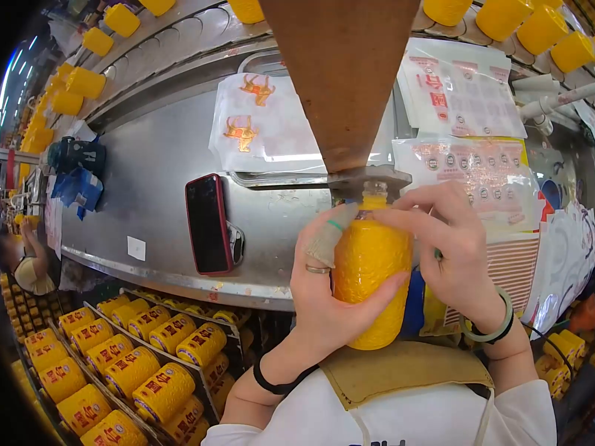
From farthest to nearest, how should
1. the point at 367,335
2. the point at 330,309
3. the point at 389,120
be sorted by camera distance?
the point at 389,120 > the point at 367,335 > the point at 330,309

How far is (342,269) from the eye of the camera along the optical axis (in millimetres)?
220

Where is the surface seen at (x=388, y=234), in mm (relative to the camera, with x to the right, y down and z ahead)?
(81, 10, 193)

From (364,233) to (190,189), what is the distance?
1.056 feet

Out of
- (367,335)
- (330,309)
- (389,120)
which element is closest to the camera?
(330,309)

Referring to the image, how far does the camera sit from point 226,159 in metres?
0.364

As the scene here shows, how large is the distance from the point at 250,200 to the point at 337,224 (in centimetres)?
22.4

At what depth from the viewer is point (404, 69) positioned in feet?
0.933

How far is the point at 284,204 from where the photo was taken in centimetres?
36.1

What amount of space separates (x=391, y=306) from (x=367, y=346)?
0.192 ft

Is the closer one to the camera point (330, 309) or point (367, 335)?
point (330, 309)

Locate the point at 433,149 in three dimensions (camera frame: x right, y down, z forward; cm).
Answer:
(20.4, -11.2, 28.9)

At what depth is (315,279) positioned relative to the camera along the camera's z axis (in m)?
0.187

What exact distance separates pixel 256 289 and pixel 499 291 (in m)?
0.364

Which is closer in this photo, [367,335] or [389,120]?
[367,335]

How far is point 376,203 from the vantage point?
0.740 ft

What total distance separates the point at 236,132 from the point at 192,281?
28.9 cm

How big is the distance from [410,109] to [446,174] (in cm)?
11.8

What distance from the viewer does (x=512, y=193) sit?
0.874 feet

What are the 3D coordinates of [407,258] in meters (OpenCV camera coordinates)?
(0.107, 0.036, 0.205)

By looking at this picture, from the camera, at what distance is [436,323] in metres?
0.306

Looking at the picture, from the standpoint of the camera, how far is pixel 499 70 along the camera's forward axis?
0.240 metres
